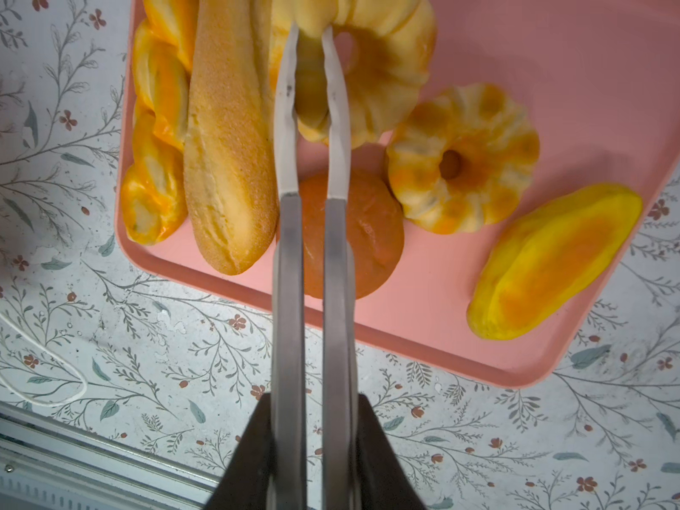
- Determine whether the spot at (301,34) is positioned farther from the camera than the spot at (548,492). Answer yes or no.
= no
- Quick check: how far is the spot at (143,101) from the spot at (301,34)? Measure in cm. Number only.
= 14.5
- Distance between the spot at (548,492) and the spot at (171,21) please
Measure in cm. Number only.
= 49.6
